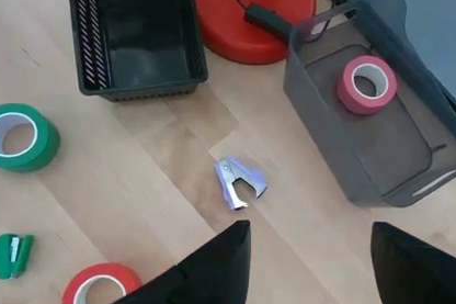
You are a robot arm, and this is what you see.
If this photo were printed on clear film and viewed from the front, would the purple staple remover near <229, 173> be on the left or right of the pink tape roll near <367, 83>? Left.
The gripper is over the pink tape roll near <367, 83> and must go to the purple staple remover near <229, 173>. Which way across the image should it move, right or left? Left.
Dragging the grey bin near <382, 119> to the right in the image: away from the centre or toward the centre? Away from the centre.
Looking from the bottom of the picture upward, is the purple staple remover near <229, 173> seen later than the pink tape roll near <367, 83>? No.
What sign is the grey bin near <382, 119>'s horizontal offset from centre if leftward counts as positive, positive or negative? Negative.
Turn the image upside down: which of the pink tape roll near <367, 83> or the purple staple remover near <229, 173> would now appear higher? The purple staple remover.
